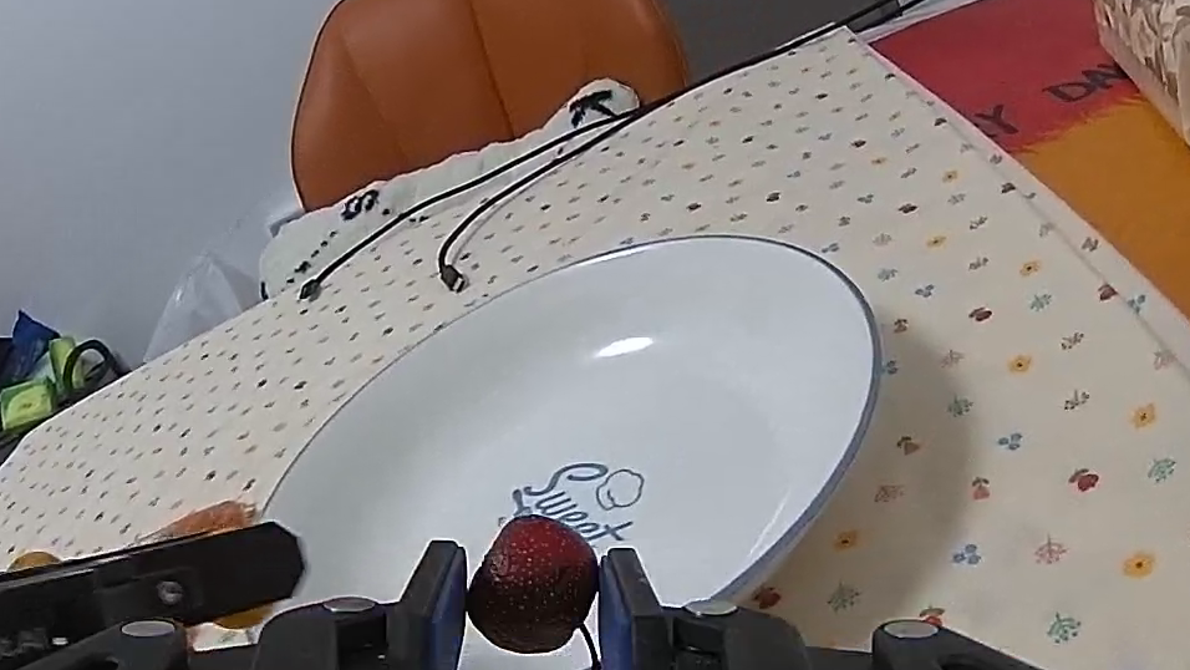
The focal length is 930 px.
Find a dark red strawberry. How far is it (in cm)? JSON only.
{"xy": [532, 582], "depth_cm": 12.8}
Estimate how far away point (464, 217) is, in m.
0.609
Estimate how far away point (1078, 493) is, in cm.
20.1
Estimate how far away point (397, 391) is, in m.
0.351
